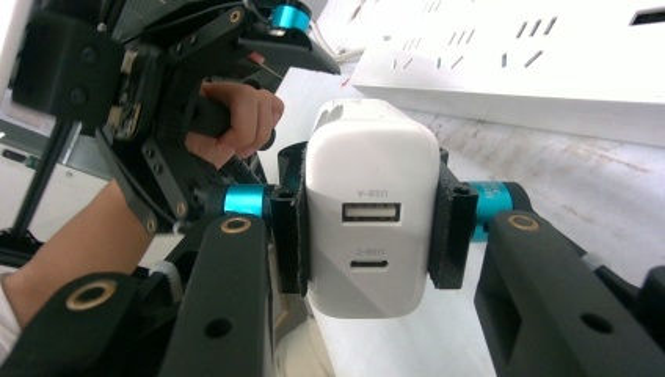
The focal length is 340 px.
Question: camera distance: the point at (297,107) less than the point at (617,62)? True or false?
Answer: False

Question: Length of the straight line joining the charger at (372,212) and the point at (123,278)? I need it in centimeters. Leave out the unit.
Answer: 5.8

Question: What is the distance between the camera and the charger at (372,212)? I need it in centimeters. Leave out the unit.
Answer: 9.1

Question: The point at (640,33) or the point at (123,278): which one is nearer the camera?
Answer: point at (123,278)

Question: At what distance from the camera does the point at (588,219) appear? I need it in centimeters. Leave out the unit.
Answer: 12.2

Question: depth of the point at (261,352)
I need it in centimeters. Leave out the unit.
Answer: 4.6

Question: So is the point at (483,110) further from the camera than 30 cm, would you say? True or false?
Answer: False

